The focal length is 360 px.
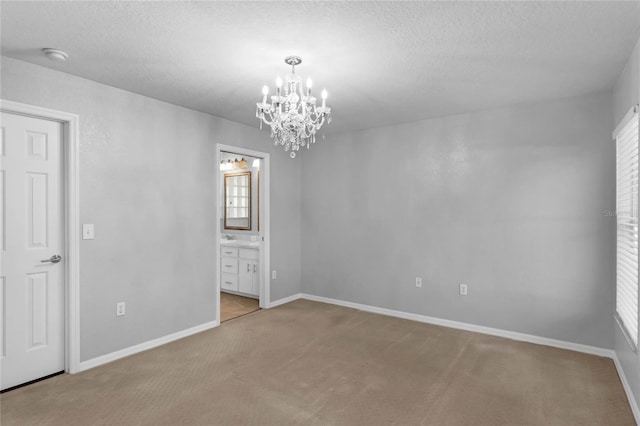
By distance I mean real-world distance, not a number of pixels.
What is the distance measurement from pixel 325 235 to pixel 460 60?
3.13 metres

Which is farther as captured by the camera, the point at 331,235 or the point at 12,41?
the point at 331,235

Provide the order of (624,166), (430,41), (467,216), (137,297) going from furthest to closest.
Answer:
(467,216)
(137,297)
(624,166)
(430,41)

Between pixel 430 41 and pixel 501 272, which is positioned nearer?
pixel 430 41

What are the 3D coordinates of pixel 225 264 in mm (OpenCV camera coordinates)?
(-1520, 828, 5789)

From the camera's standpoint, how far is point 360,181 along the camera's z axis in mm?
4918

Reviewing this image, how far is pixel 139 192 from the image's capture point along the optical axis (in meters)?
3.45

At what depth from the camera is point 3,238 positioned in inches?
104

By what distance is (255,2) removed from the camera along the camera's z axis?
75.8 inches

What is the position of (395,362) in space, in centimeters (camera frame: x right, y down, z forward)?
(67, 132, 318)

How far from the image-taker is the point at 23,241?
2.76 m

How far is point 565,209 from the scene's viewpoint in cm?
353

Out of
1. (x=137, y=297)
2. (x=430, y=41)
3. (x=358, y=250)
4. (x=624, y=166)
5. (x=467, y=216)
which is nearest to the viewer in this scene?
(x=430, y=41)

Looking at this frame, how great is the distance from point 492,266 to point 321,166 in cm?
262

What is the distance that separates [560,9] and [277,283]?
4.24 m

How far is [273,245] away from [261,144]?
140 centimetres

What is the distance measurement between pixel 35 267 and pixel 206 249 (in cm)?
159

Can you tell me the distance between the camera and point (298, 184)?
5.46m

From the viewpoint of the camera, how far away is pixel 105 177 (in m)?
3.19

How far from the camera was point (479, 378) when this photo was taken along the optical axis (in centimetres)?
287

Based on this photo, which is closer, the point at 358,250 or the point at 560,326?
the point at 560,326

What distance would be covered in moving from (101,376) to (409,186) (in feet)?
12.1

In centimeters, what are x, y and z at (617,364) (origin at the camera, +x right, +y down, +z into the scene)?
(255, 130, 308)
